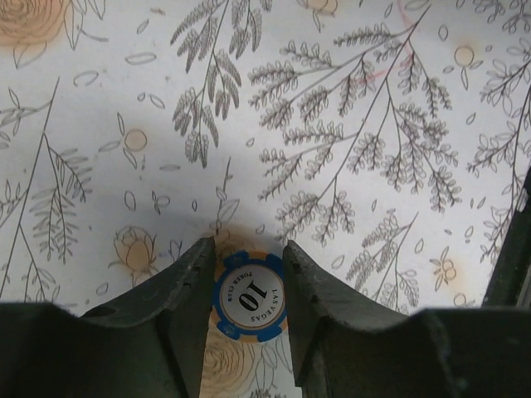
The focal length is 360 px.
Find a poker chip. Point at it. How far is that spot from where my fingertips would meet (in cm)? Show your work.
Where the fingertips would meet: at (247, 247), depth ≈ 14.9 cm
Poker chip: at (249, 315), depth ≈ 14.7 cm
Ahead = object depth - fingertip depth = 14.7 - 14.9 = -0.2 cm
Right of the fingertips ≈ 0.1 cm
Down from the fingertips ≈ 2.8 cm
Total distance = √(ahead² + right² + down²) = √((-0.2)² + 0.1² + 2.8²) = 2.8 cm
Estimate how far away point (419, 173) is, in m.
0.157
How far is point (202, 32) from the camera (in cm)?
15.2
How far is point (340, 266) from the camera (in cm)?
15.6
